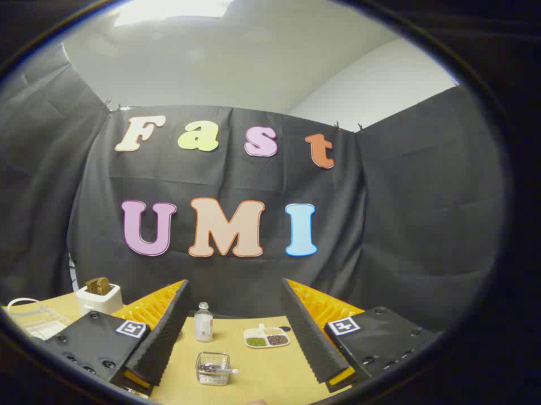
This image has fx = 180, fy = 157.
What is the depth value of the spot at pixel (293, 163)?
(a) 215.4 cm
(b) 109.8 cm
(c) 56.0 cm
b
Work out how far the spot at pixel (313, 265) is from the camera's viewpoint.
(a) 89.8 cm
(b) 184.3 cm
a
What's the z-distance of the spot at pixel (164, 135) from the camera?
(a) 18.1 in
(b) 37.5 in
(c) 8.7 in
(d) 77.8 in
b
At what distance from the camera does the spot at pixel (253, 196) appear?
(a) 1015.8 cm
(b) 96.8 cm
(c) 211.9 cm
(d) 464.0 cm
b
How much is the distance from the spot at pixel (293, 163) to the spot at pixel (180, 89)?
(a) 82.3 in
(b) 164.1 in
a
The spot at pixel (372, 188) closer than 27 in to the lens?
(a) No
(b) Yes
a
